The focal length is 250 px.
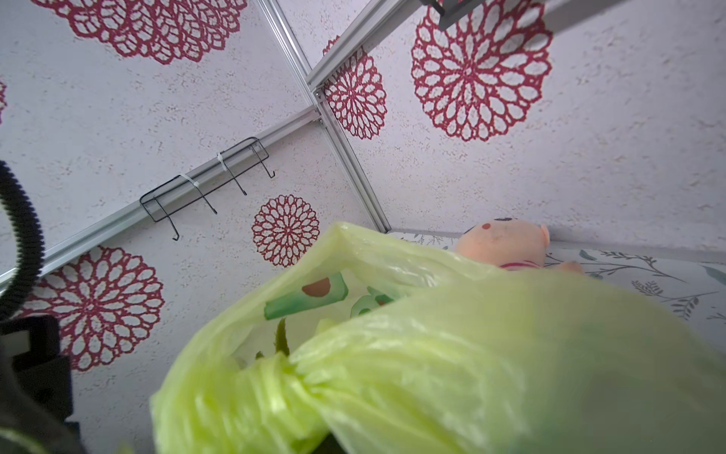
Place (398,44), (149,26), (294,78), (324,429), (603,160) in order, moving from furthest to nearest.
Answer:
(294,78) → (149,26) → (398,44) → (603,160) → (324,429)

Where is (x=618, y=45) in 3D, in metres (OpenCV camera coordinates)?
(0.274, -0.174, 0.268)

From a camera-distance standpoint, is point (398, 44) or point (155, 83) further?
point (155, 83)

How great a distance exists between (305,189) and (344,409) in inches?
24.73

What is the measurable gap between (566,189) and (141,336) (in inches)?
31.02

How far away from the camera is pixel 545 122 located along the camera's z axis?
0.351 metres

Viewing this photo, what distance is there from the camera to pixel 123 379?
484mm

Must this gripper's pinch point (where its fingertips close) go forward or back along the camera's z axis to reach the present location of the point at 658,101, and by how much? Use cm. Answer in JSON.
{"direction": "forward", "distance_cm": 17.4}

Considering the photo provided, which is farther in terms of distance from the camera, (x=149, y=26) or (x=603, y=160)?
(x=149, y=26)

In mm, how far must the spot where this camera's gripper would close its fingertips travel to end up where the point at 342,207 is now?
643

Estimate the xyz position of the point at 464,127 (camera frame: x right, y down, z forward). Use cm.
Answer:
(18.0, -15.2, 43.7)

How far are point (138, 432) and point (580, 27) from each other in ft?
3.031

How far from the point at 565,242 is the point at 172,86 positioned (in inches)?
30.31

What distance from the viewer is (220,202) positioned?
0.562 m

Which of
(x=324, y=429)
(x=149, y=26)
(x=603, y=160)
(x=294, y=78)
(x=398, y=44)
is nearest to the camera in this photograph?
(x=324, y=429)

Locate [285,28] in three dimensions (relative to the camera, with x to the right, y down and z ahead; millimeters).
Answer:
(-176, -427, 600)

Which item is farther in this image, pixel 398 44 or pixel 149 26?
pixel 149 26

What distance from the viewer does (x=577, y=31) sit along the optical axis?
28.3 cm

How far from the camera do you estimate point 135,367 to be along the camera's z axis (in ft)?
1.620

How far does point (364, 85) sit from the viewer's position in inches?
21.19

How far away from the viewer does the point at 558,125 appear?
1.124ft

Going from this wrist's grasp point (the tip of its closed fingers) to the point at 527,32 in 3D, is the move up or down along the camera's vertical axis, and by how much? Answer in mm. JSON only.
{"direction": "up", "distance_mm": 269}

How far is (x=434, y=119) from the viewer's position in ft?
1.538

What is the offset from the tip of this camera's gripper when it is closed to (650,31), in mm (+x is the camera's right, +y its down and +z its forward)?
(285, -226, 154)

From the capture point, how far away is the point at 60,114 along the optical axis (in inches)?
16.90

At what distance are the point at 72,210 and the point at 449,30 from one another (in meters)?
0.678

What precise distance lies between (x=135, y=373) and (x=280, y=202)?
42.4cm
